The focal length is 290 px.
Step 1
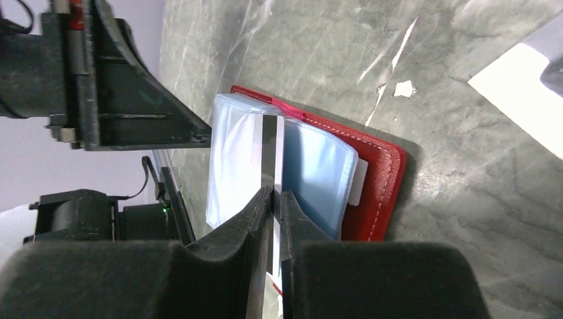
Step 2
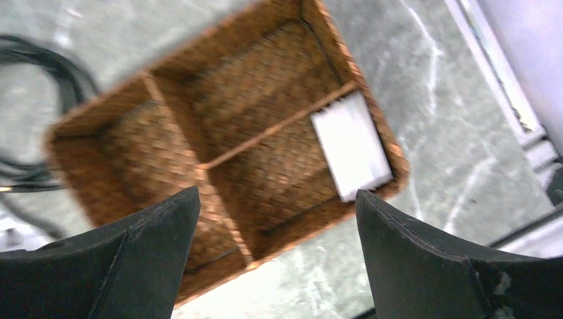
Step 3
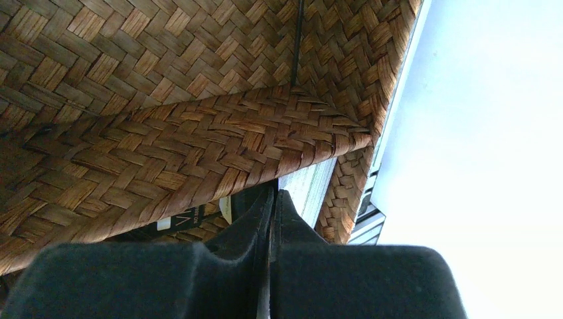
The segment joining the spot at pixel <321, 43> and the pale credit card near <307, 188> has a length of 0.08 meters.
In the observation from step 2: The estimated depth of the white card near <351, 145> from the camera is 0.26 meters.
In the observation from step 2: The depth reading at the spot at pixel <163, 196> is 0.32 meters.
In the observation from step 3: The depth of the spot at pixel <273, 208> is 0.12 meters.
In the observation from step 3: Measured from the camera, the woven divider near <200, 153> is 0.12 meters away.
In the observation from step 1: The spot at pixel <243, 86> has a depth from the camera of 0.22 meters.
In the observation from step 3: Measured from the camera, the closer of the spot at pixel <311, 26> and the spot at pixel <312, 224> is the spot at pixel <311, 26>.
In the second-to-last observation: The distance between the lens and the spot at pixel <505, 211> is 0.31 meters.
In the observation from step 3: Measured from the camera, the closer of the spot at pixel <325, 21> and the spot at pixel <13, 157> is the spot at pixel <13, 157>.
